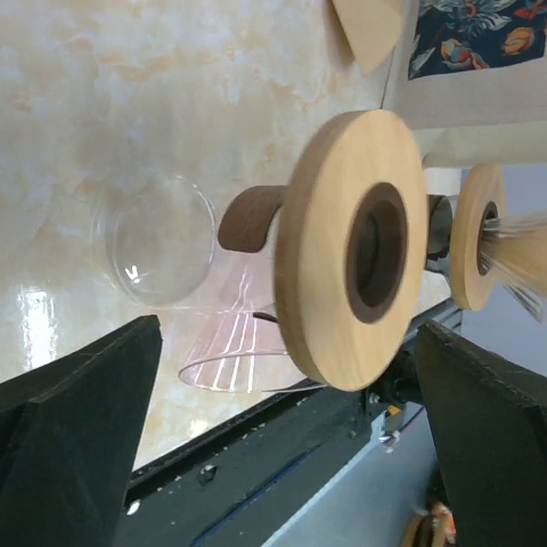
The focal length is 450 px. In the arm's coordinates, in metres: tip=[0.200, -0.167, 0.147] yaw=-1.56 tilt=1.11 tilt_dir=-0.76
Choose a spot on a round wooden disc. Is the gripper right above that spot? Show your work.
Round wooden disc: pixel (345, 295)
Where the gripper would land: (275, 329)
Gap right in the image ≈ 0.034 m
Gap up in the image ≈ 0.006 m
Image right, in the arm's axes = (cos(yaw), sin(yaw)) = (cos(-1.56), sin(-1.56)) = (0.011, -1.000)
Image up, in the arm's axes = (-sin(yaw), cos(yaw)) = (1.000, 0.011)
Move = gap right × image right + gap up × image up = 0.034 × (0.011, -1.000) + 0.006 × (1.000, 0.011) = (0.006, -0.034) m
New position = tip + move = (0.200, -0.167) + (0.006, -0.034) = (0.206, -0.201) m
Distance to move = √(0.006² + (-0.034)²) = 0.035 m
Lined up (within 0.02 m)? 0.035 ≥ 0.02, so no
